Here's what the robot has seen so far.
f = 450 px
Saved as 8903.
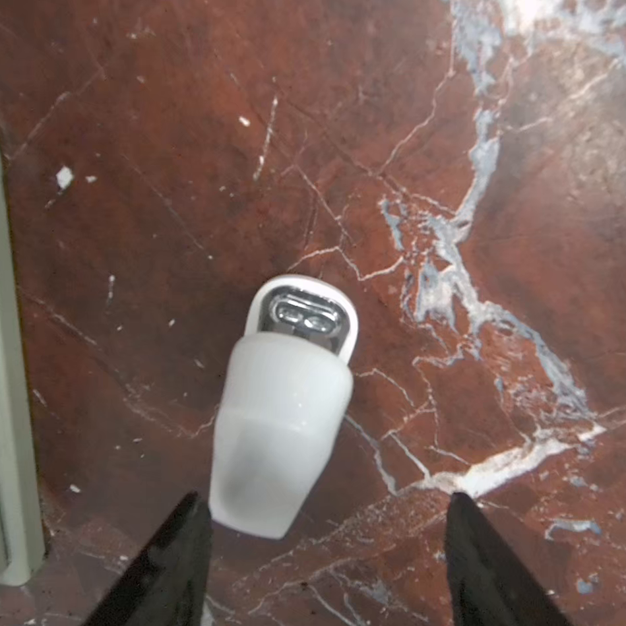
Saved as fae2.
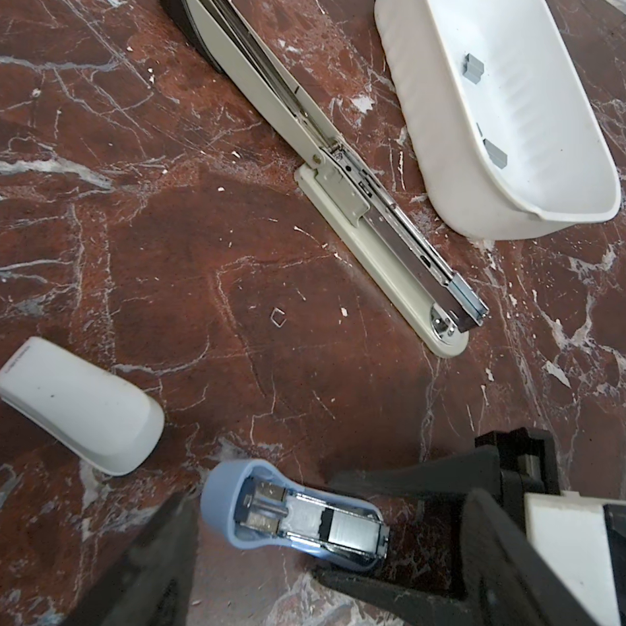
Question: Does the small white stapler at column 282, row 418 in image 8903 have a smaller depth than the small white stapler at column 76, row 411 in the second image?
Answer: Yes

